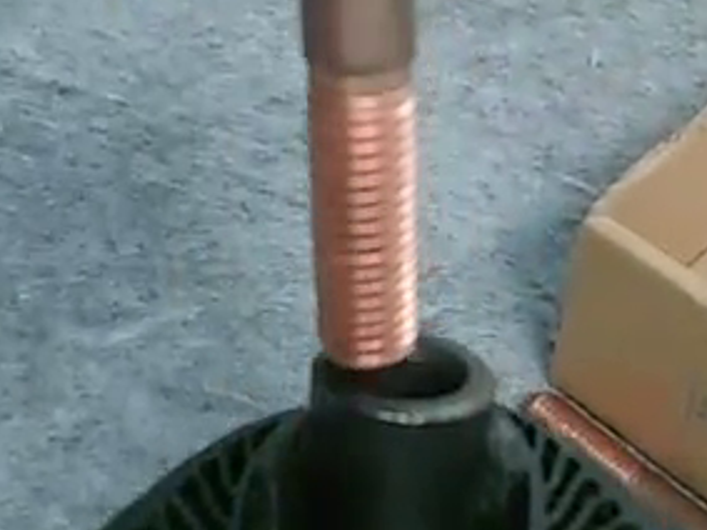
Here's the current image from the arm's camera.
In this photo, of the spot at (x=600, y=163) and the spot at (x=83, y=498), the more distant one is the spot at (x=600, y=163).
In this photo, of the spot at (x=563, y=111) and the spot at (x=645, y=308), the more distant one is the spot at (x=563, y=111).
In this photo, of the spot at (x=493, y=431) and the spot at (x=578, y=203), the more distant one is the spot at (x=578, y=203).
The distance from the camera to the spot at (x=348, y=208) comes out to 10.5 centimetres.
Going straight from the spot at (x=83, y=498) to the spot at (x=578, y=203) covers 14.4 centimetres.
